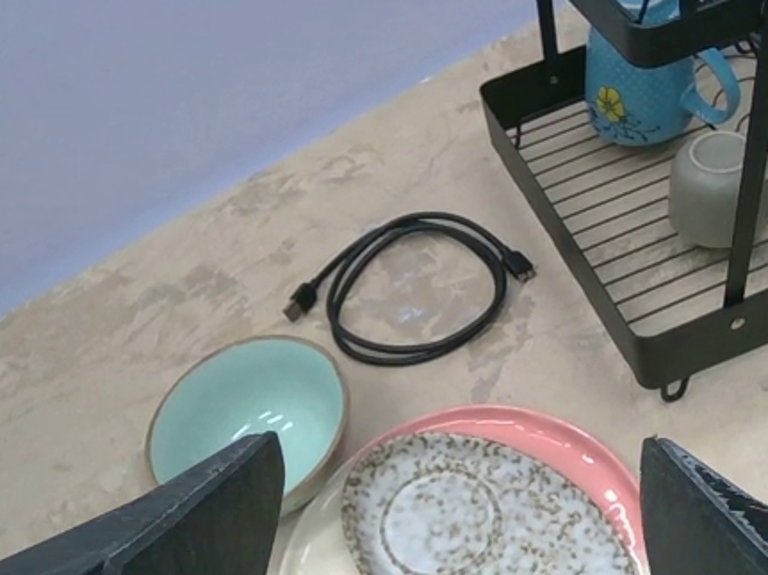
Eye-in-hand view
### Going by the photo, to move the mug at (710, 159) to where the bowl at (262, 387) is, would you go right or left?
left

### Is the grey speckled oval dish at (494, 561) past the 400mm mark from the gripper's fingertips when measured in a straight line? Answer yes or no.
no

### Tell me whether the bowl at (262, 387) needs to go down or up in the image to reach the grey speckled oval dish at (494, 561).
down

